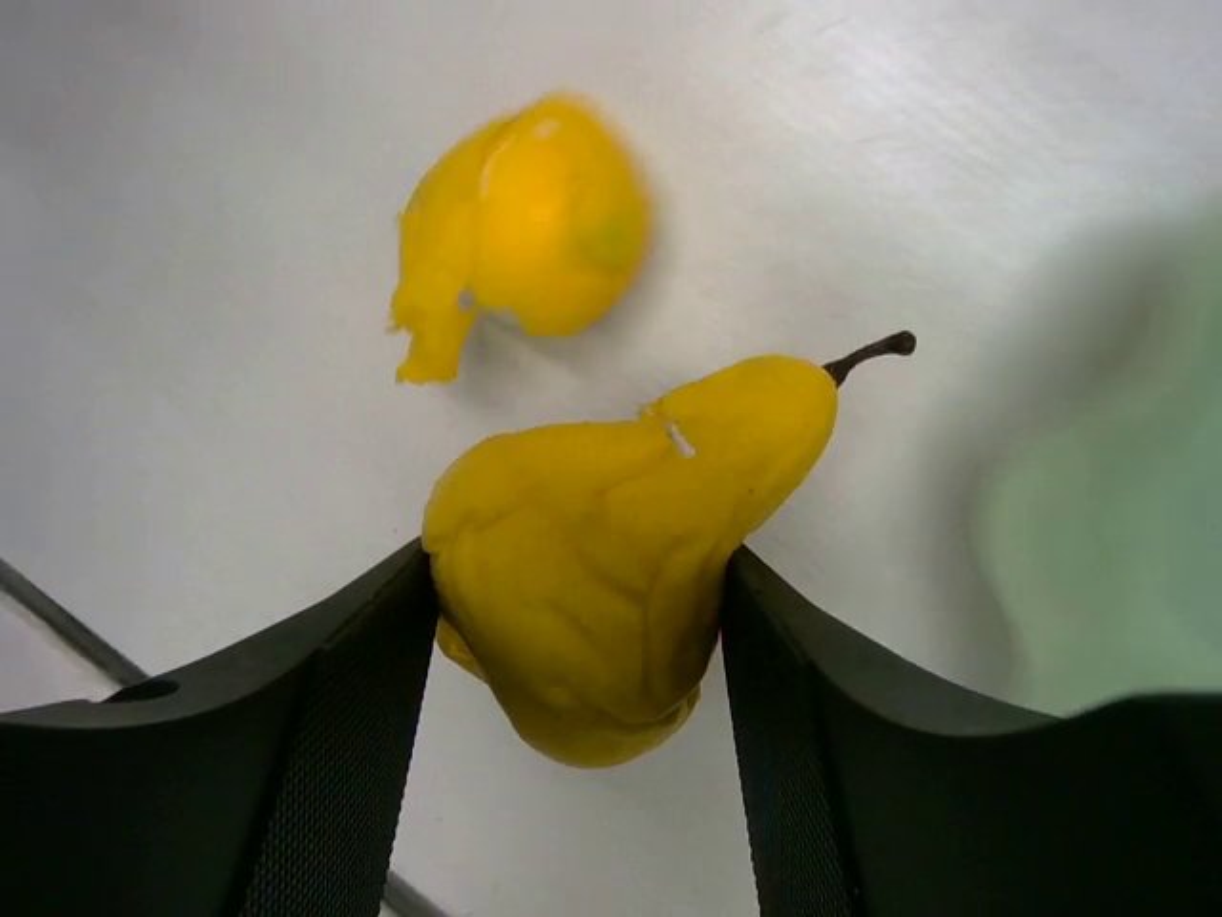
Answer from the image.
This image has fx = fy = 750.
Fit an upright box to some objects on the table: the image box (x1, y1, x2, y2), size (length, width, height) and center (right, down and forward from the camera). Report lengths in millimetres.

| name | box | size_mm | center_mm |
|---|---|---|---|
| yellow clay lump | [390, 94, 651, 384] | [82, 58, 58] | [-27, -62, 226] |

